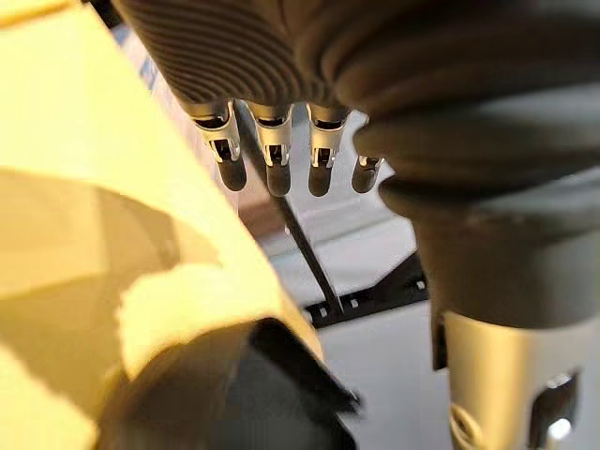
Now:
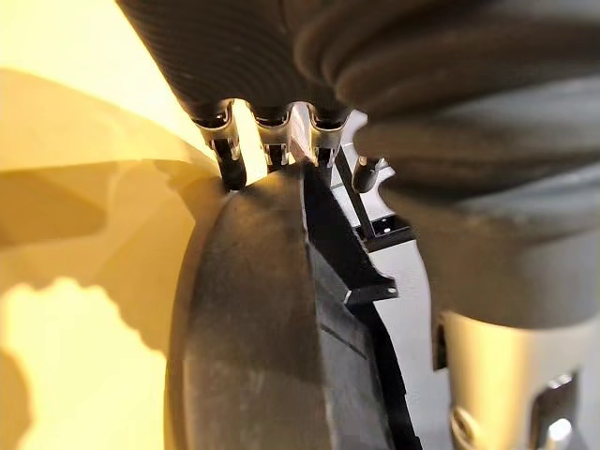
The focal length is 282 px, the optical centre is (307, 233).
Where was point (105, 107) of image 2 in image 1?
[4, 272]
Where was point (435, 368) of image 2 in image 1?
on the gripper
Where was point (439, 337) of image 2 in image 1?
on the gripper
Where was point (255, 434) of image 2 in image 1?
out of view
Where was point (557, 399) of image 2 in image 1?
on the gripper
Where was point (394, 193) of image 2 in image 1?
on the gripper
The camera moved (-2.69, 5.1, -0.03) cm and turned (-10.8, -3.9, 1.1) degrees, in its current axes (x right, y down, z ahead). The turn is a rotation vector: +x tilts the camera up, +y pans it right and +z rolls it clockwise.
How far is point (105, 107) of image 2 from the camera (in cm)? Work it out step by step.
In image 1: (4, 272)
Lens distortion: small
Corrected for the turn = (4, 272) rotated by (10.8, 3.9, -1.1) degrees = (45, 223)
Disparity in y = 223 - 107 = 116 px
Pixels from centre = 223 - 233 = -10 px
Depth = (focal length · move down - pixels from centre · move ahead) / disparity = (282 · 5.1 - (-10) · (-0.03)) / 116 = (1438.2 - 0.3) / 116 = 1437.9 / 116 = 12.4 cm
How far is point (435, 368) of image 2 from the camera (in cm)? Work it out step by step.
In image 1: it moves with the camera, so can't triangulate
Depth ≈ 6.9 cm
